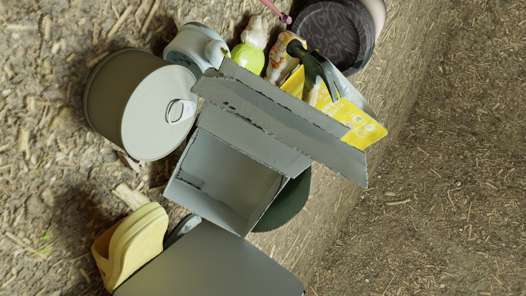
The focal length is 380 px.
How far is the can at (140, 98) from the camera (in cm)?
47.9
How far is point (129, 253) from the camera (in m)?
0.53
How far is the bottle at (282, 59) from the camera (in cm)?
75.6
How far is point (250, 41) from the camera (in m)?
0.64
